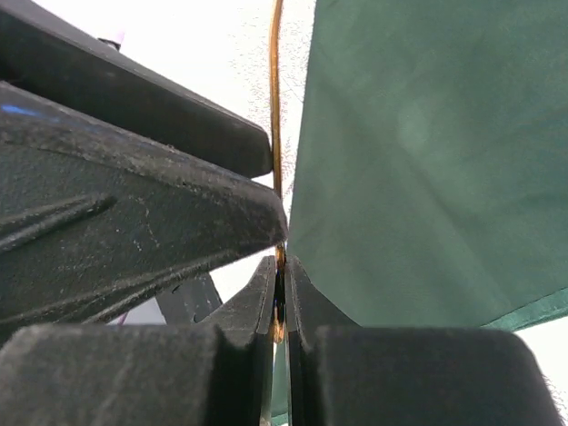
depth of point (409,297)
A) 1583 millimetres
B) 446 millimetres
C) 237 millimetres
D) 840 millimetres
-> C
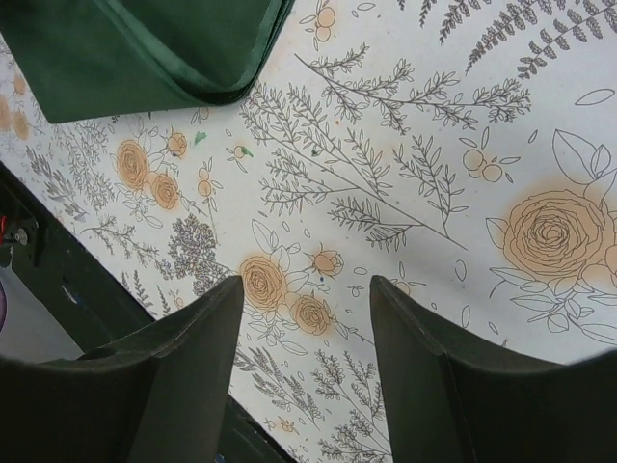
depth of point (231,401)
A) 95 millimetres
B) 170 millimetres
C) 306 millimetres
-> C
